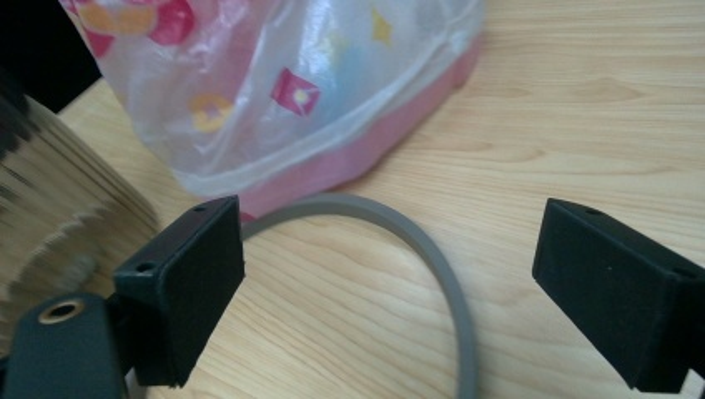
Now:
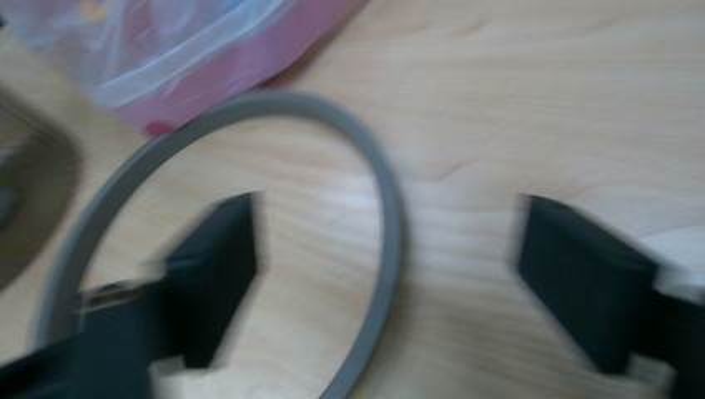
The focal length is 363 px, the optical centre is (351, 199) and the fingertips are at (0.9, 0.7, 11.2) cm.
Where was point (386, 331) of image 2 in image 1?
out of view
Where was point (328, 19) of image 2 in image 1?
[397, 134]
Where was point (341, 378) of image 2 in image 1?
out of view
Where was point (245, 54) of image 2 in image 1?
[326, 162]
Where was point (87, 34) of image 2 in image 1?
[194, 140]
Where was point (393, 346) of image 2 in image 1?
out of view
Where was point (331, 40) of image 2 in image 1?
[396, 150]
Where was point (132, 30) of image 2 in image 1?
[236, 142]
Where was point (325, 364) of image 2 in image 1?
out of view
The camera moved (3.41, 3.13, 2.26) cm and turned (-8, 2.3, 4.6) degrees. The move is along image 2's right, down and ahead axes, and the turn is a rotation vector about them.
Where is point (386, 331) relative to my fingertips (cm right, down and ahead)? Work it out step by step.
Match in image 1: out of view, so can't triangulate
Depth by eye ≈ 15.0 cm
Right of the camera = (x - centre x) × depth / focal length = (386 - 351) × 15.0 / 363 = 1.4 cm
Down from the camera = (y - centre y) × depth / focal length = (331 - 199) × 15.0 / 363 = 5.5 cm
From the fingertips = (right, down, depth) - fingertips = (1.4, 5.5, 15.0) - (0.9, 0.7, 11.2) = (0.5, 4.8, 3.8) cm
Between the fingers? no
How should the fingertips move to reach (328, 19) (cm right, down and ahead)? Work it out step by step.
Match in image 1: (397, 134)
Lens distortion: small
Without the rotation = (397, 134) rotated by (8, -2.3, -4.6) degrees = (376, 77)
Disparity in y = 77 - 19 = 58 px
Pixels from centre = 77 - 199 = -122 px
Depth = (focal length × move down - pixels from centre × move ahead) / disparity = (363 × 3.13 - (-122) × 2.26) / 58 = (1136.19 - (-275.72)) / 58 = 1411.91 / 58 = 24.3 cm
Right of the camera ≈ -1.6 cm
Down from the camera ≈ -12.2 cm
From the fingertips = (right, down, depth) - fingertips = (-1.6, -12.2, 24.3) - (0.9, 0.7, 11.2) = (-2.5, -12.9, 13.1) cm
Between the fingers? no
